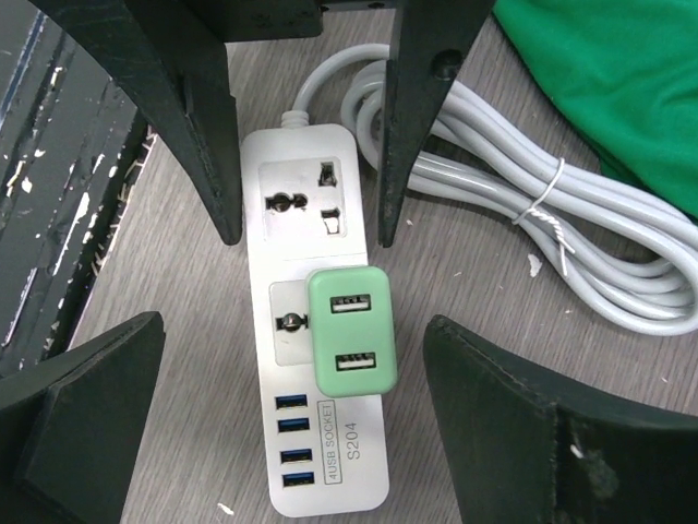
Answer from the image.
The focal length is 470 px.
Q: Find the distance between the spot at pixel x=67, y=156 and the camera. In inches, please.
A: 8.3in
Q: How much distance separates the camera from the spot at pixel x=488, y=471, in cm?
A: 10.1cm
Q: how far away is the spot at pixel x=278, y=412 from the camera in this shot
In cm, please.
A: 18.6cm
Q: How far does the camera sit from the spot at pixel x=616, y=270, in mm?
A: 219mm
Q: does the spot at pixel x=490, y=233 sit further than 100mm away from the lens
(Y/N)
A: Y
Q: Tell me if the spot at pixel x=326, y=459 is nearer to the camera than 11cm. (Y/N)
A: N
